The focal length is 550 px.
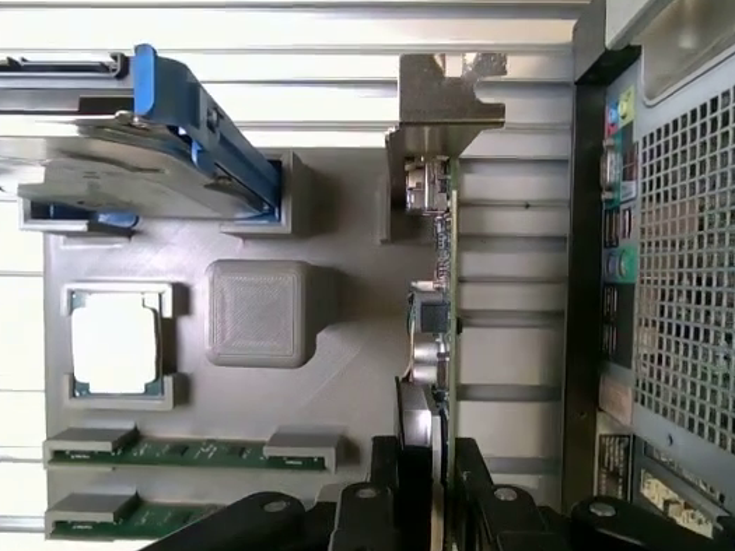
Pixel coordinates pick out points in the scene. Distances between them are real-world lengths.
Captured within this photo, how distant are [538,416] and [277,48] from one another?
239 millimetres

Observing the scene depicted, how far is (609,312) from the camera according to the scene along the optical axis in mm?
256

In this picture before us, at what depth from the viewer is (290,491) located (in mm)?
280

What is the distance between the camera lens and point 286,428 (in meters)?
0.29

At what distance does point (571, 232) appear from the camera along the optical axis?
0.27m

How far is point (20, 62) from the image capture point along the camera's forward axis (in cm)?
13.9

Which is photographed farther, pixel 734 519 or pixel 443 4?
pixel 443 4

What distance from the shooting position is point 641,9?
0.20 meters

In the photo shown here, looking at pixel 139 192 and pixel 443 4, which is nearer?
pixel 139 192

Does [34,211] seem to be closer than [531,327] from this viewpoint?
Yes

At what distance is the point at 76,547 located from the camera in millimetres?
298

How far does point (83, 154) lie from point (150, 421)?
174 millimetres

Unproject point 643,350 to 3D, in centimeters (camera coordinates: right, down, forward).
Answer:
(11.3, 3.1, 22.0)

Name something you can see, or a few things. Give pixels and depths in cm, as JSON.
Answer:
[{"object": "gpu", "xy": [434, 315], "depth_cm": 15.4}]

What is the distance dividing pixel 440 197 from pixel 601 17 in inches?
5.86

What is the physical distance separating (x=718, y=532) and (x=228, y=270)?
164mm

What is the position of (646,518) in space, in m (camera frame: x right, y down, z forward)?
(0.051, 0.044, 0.096)

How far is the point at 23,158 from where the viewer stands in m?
0.17
